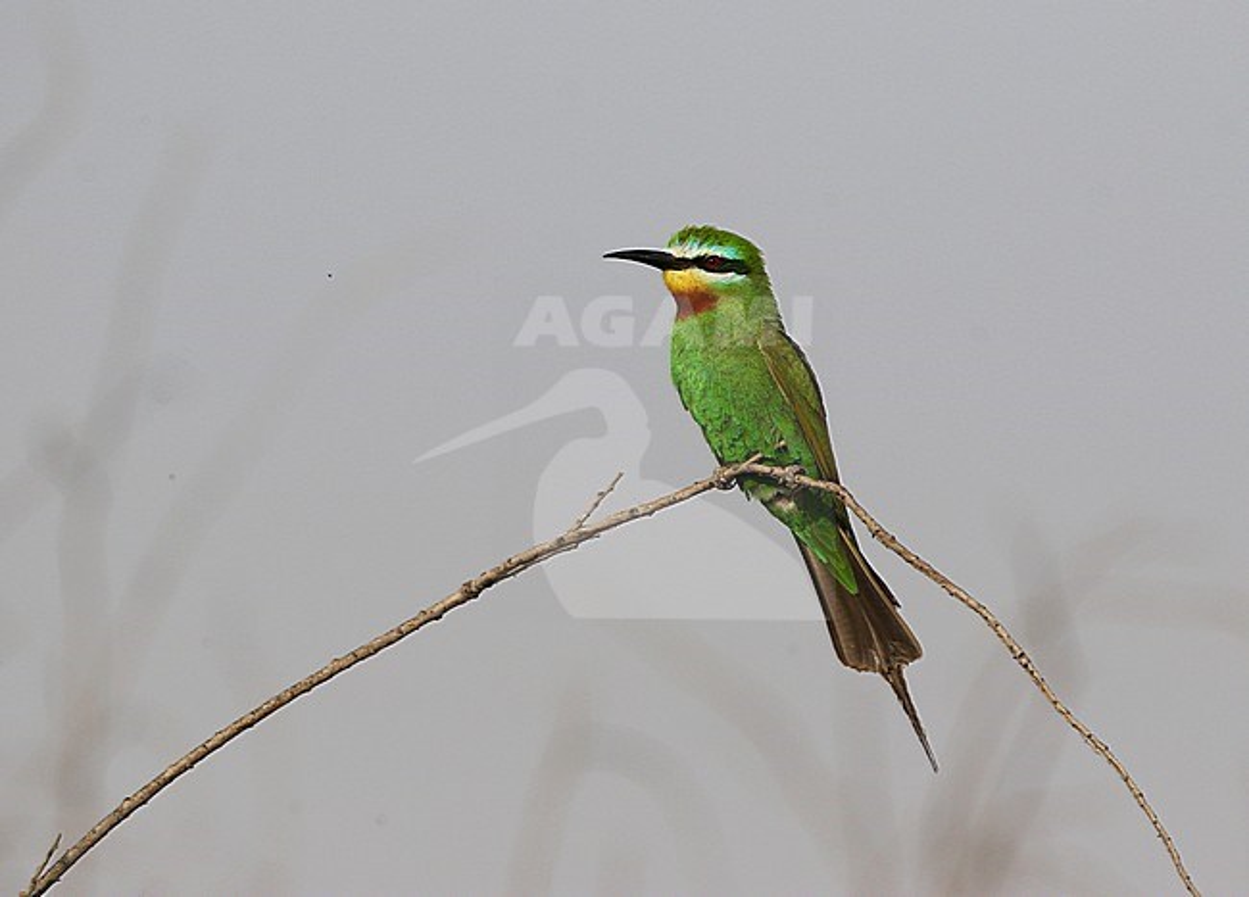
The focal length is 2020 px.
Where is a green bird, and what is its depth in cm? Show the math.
Pixel: (779, 431)
Endpoints: (679, 231), (932, 765)
Size in the image = √((932 − 679)² + (765 − 231)²) = 591 px
Real size ≈ 26.5 cm
Distance = focal length × real size / size in the image = 2020 × 26.5 / 591 = 90.6 cm
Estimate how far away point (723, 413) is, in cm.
91.0
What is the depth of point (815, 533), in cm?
87.3
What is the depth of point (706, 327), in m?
0.91
